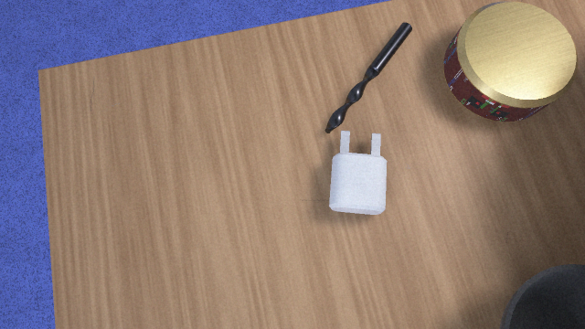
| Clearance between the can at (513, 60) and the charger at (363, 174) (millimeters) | 69 mm |
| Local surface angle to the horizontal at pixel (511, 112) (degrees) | 90 deg |
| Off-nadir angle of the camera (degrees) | 15 deg |
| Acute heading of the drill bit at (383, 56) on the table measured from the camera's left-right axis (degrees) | 53 deg |
